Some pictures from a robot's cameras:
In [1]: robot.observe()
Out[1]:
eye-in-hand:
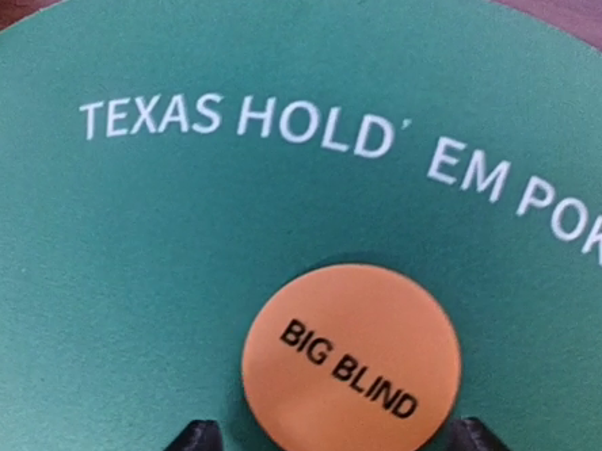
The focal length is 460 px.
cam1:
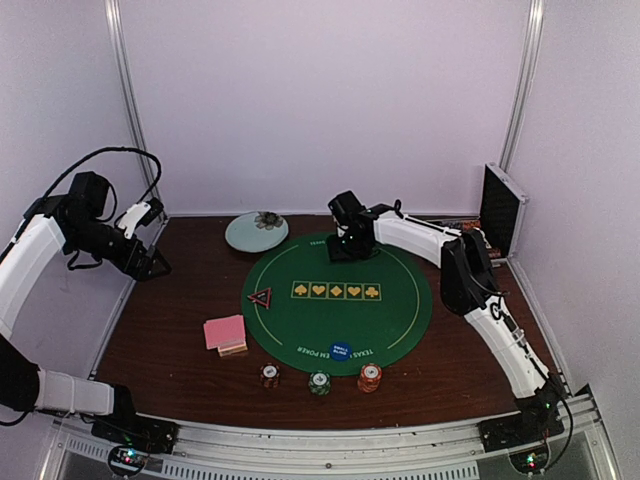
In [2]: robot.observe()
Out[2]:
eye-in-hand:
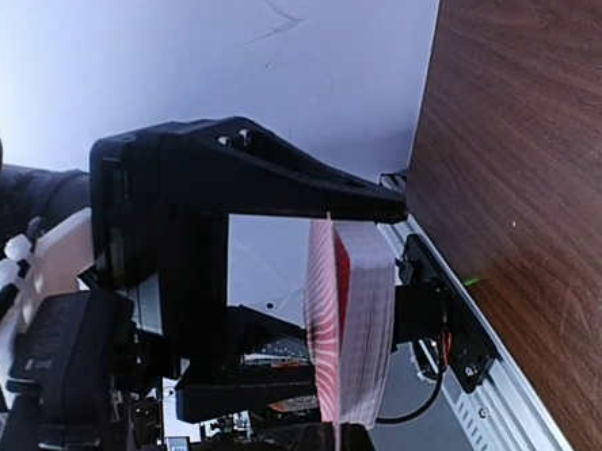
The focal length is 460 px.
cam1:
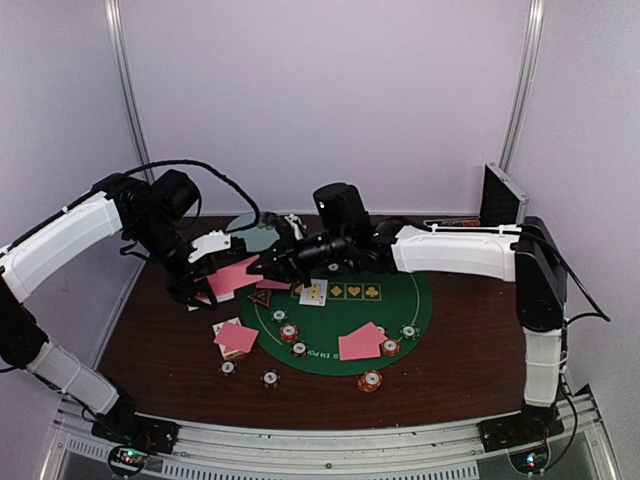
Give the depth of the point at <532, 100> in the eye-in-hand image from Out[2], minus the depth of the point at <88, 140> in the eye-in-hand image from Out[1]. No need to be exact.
20 centimetres
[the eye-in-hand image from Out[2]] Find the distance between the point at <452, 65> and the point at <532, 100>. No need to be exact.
approx. 13 centimetres
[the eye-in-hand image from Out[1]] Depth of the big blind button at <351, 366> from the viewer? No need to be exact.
approx. 10 centimetres
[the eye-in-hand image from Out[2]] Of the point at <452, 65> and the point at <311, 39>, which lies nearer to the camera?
the point at <452, 65>
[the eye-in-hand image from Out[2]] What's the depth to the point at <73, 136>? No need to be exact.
approx. 53 centimetres
